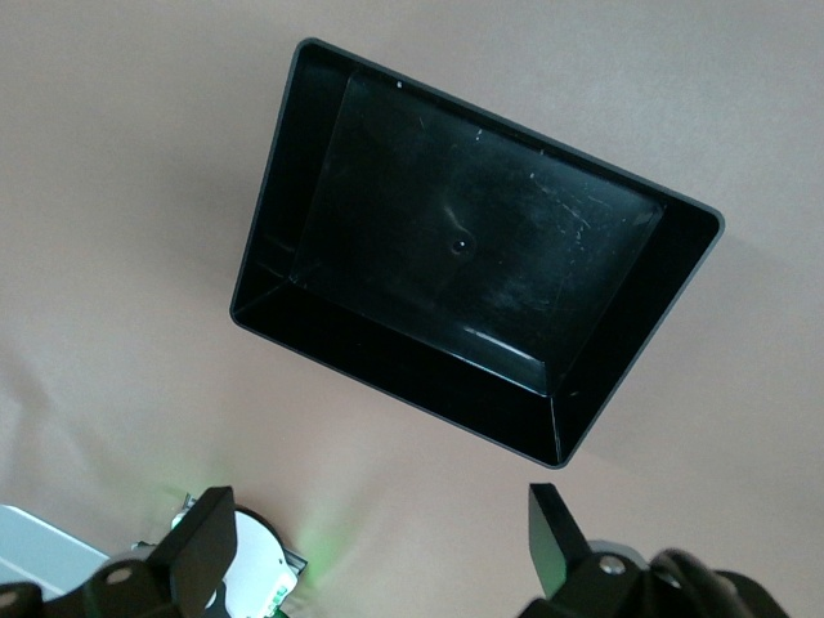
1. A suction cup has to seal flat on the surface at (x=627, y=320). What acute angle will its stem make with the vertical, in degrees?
87
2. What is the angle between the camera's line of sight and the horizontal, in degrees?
66
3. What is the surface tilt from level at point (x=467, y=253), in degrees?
1
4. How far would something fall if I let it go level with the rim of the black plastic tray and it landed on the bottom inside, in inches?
3.7
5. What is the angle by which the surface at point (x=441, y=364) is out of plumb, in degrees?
5
